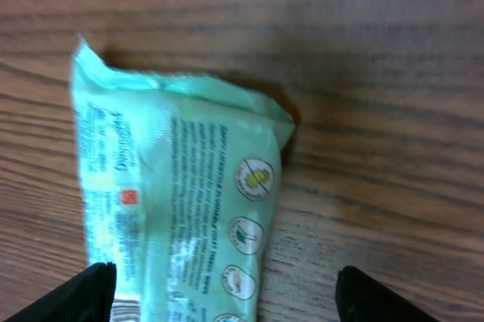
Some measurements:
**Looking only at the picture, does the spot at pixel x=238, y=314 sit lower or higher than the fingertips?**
lower

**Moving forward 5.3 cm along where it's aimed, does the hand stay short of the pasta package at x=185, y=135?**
no

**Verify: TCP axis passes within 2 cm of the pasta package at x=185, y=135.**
no

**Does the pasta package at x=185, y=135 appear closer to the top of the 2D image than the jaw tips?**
yes

